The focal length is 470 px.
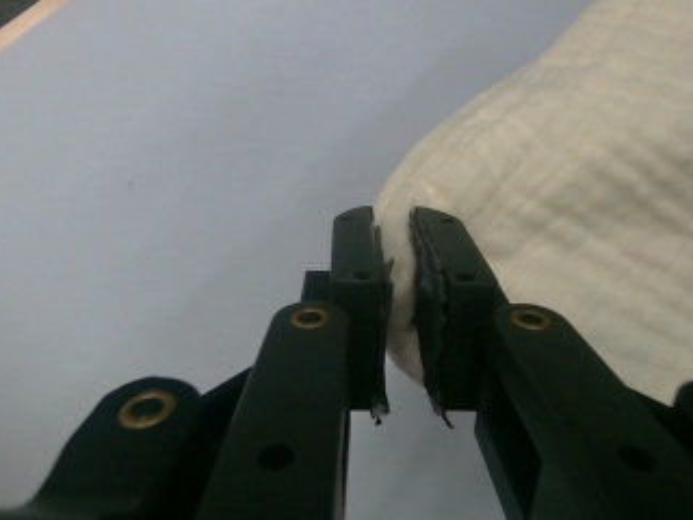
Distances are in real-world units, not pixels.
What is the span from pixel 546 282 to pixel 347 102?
0.152 m

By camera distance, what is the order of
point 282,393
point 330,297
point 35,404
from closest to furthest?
point 282,393
point 330,297
point 35,404

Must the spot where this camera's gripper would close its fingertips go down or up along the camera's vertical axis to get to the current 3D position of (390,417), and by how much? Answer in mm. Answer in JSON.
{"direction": "down", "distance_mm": 60}

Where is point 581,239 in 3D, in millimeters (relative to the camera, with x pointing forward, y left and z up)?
(162, -83, 7)

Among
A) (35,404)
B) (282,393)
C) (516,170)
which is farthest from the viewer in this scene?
(35,404)

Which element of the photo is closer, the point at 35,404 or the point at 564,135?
the point at 564,135

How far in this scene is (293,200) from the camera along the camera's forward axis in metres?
0.238

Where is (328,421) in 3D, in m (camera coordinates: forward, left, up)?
(0.056, 0.002, -0.019)

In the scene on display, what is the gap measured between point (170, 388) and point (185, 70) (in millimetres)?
252

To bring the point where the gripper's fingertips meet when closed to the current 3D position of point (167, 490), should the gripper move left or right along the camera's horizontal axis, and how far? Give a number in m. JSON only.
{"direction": "left", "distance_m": 0.033}

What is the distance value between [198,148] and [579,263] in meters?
0.194

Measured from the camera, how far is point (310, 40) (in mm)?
274

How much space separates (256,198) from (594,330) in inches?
6.44

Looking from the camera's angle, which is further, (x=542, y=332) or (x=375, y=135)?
(x=375, y=135)

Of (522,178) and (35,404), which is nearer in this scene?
(522,178)

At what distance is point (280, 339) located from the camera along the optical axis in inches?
2.85

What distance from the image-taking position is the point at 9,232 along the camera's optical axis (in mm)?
238

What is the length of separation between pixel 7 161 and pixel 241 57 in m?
0.138

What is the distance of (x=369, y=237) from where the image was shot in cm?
10.2

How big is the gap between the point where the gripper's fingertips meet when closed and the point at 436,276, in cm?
2.2

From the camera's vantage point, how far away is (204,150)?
9.89 inches

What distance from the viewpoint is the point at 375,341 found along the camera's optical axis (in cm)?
8.6

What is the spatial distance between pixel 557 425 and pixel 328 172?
20.2 cm

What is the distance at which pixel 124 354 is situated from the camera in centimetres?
21.3

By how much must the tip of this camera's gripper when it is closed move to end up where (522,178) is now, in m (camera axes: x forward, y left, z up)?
(0.038, -0.043, 0.033)

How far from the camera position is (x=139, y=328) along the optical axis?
218 mm

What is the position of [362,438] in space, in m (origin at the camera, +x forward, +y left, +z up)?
(0.196, -0.007, -0.075)
